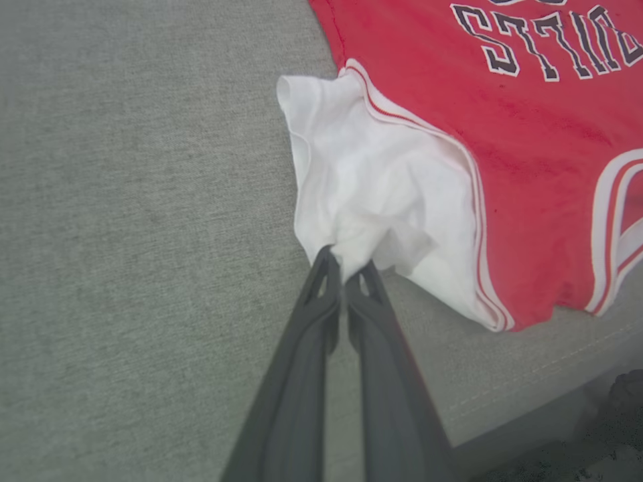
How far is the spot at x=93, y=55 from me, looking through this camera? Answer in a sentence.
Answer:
The depth of the spot at x=93, y=55 is 17.9 centimeters.
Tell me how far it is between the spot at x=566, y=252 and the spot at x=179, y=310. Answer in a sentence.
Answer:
The distance separating the spot at x=566, y=252 and the spot at x=179, y=310 is roughly 19.0 centimeters.
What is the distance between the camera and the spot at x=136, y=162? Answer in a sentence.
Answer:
The distance between the lens and the spot at x=136, y=162 is 16.0 centimeters.
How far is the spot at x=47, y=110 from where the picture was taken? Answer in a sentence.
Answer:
From the viewpoint of this photo, the spot at x=47, y=110 is 16.5 centimeters away.
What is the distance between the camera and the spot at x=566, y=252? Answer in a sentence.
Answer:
The camera sees the spot at x=566, y=252 at a depth of 16.0 centimeters.
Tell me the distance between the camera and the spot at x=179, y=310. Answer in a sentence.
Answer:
Measured from the camera, the spot at x=179, y=310 is 14.4 centimeters away.
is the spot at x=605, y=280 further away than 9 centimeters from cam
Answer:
yes
